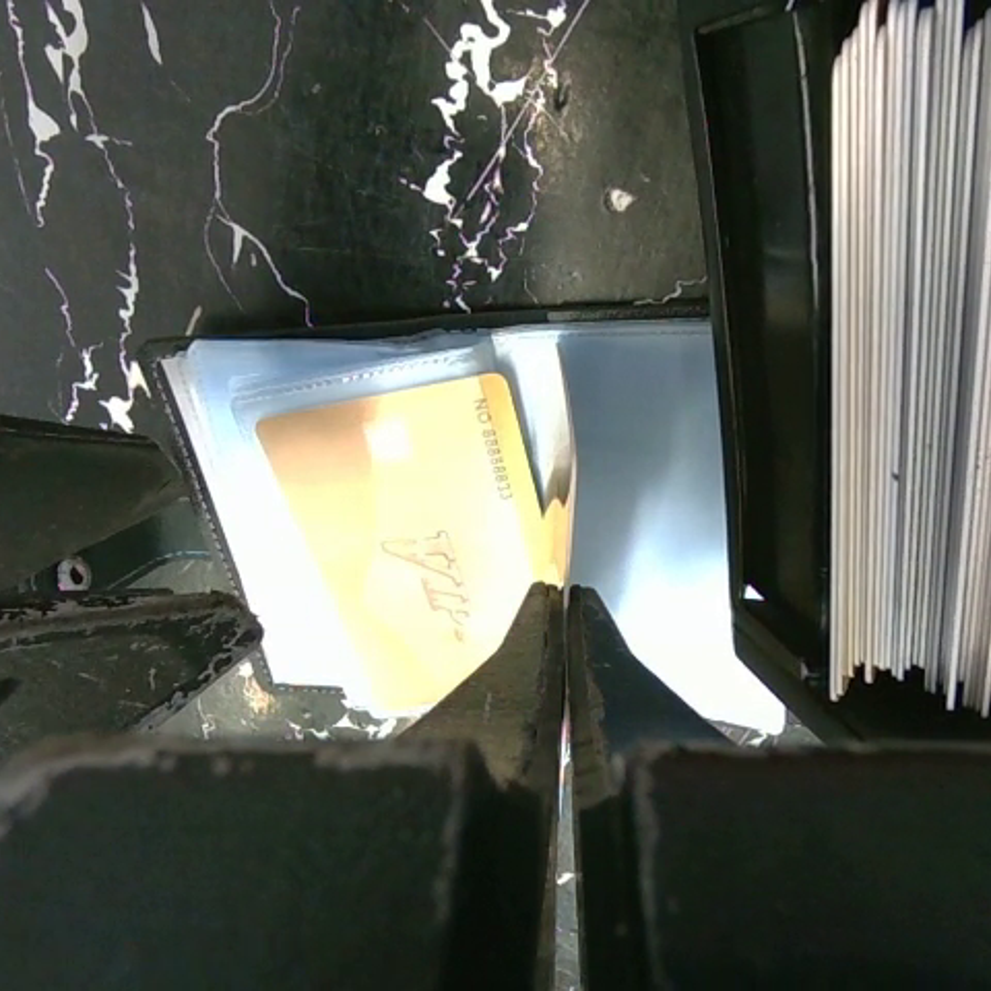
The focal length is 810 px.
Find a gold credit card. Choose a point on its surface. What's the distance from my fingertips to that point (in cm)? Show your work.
Where the fingertips would meet: pixel (568, 610), depth ≈ 14.9 cm
Gold credit card: pixel (407, 486), depth ≈ 17.4 cm
Ahead = object depth - fingertip depth = 17.4 - 14.9 = 2.5 cm
Right of the fingertips ≈ -3.5 cm
Down from the fingertips ≈ -2.3 cm
Straight-line distance = √(ahead² + right² + down²) = √(2.5² + (-3.5)² + (-2.3)²) = 4.9 cm
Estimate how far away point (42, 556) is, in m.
0.155
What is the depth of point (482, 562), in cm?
18.4
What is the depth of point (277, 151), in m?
0.166
